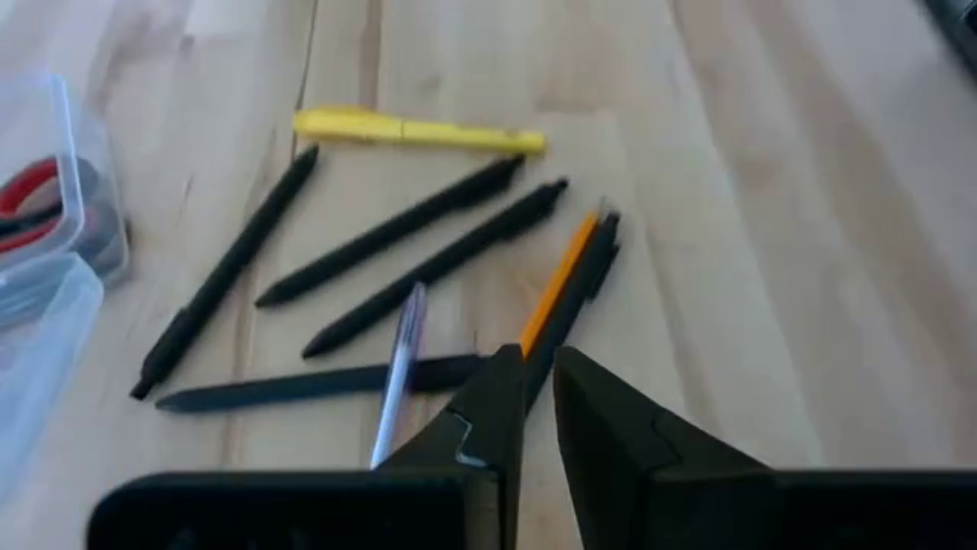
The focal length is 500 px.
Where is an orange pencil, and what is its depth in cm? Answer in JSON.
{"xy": [571, 257], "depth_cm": 25.0}
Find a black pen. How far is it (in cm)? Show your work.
Location: (194, 313)
Endpoints: (134, 398), (314, 147)
Apparent size = √((314 - 134)² + (398 - 147)²) = 309 px
Physical size ≈ 16.3 cm
Depth = focal length · physical size / apparent size = 500 · 16.3 / 309 = 26.4 cm
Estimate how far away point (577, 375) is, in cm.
8.8
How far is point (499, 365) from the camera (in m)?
0.09
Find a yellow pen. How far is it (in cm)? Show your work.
Location: (327, 122)
Endpoints: (293, 119), (543, 137)
Apparent size = √((543 - 293)² + (137 - 119)²) = 251 px
Physical size ≈ 15.8 cm
Depth = focal length · physical size / apparent size = 500 · 15.8 / 251 = 31.5 cm
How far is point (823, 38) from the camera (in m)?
0.33
